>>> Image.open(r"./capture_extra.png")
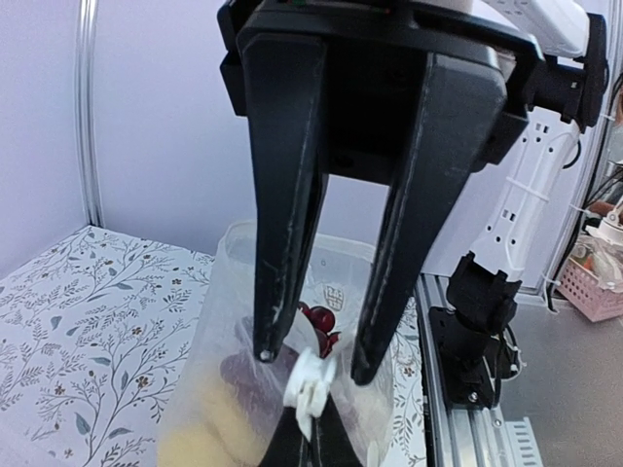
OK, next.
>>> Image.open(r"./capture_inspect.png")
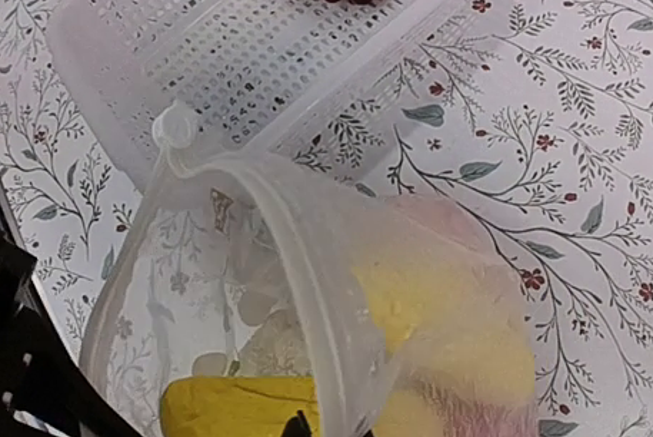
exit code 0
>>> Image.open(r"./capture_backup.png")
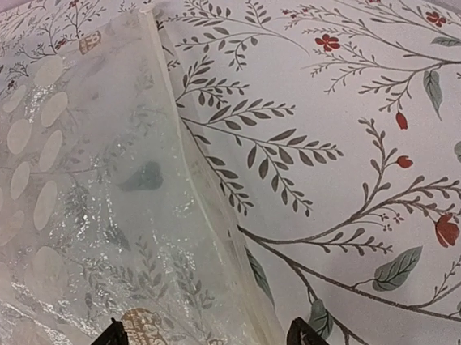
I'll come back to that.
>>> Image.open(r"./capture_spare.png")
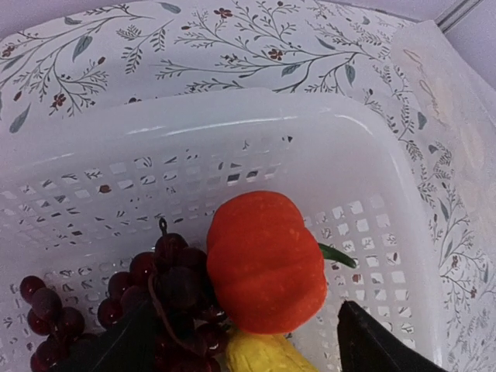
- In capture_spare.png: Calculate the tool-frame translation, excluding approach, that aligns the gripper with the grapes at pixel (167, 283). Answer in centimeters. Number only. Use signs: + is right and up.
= (-3.5, 0.2)
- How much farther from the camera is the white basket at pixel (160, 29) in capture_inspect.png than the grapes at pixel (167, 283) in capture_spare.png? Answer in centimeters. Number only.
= 33.9
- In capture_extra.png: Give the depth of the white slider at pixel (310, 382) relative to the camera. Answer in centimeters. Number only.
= 8.4
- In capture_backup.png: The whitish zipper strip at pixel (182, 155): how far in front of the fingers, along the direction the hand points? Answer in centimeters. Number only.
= 9.0
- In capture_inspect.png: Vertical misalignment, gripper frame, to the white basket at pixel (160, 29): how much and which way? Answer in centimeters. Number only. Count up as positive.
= 3.4
